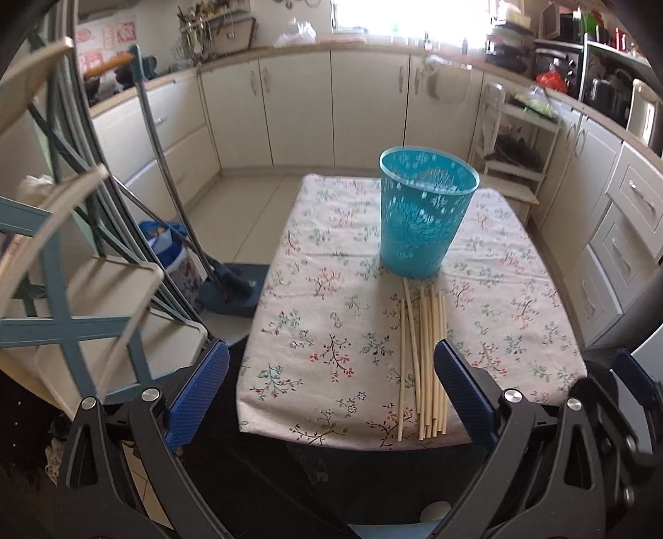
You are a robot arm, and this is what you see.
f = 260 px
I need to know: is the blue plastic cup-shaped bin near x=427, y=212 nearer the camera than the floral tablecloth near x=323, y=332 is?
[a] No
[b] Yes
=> [b]
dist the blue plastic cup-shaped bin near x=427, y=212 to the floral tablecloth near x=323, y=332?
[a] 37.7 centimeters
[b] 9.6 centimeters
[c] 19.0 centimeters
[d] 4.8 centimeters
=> [c]
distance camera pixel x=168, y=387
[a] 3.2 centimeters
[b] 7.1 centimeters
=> [b]
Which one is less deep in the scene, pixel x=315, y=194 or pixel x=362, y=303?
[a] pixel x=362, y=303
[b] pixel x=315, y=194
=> [a]
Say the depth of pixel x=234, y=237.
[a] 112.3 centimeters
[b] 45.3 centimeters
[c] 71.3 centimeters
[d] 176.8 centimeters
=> [a]
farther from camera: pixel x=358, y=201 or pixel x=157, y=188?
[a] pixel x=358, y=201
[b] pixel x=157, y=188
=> [b]
